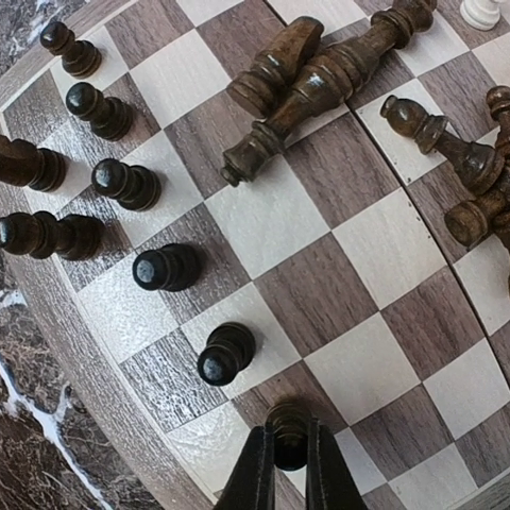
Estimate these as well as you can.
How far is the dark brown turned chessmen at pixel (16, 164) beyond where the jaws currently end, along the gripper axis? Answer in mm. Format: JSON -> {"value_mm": 32}
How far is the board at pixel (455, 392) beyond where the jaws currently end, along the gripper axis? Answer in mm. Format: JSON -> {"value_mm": 21}
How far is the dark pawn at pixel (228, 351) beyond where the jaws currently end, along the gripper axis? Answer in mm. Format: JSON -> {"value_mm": 11}
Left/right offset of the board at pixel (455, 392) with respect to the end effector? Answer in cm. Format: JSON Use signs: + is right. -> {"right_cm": 5.9}
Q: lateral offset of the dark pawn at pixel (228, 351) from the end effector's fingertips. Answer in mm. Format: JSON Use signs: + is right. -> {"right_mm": -16}
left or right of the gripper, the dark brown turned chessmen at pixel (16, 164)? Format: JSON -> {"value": "left"}
